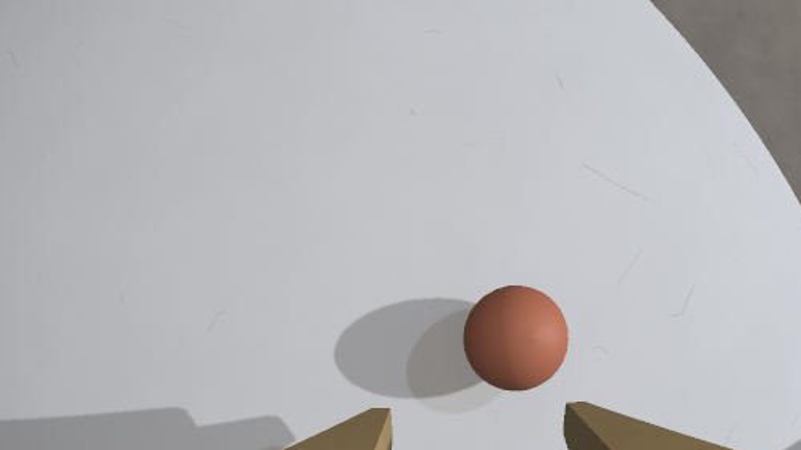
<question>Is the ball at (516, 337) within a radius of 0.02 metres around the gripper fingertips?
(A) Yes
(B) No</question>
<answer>B</answer>
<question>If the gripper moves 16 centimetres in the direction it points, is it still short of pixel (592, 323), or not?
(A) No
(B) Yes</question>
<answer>A</answer>
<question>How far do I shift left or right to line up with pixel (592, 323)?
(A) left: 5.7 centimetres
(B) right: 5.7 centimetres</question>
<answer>B</answer>
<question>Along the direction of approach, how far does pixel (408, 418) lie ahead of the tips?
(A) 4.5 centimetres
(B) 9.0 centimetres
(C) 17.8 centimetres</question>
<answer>A</answer>
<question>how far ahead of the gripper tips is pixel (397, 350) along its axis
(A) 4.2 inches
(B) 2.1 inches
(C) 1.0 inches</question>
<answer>B</answer>
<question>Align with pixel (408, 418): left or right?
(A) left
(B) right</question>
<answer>A</answer>
